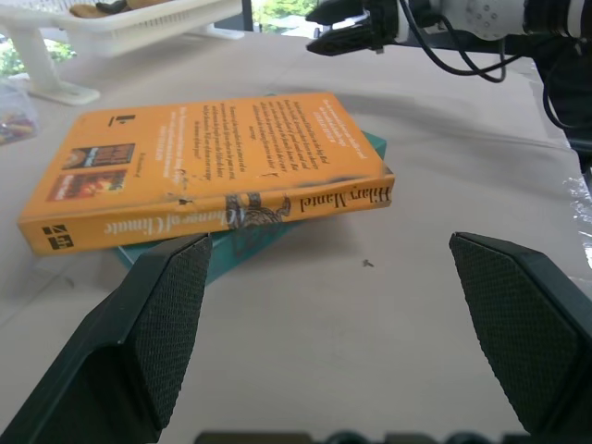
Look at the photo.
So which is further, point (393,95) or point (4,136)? Point (393,95)
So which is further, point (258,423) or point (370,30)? Point (370,30)
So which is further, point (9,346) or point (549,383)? Point (9,346)
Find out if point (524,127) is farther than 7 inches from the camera Yes
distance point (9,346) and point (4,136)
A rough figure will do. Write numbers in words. Ten inches
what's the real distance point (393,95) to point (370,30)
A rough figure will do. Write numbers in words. Four inches
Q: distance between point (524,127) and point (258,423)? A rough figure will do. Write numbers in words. Seventeen inches
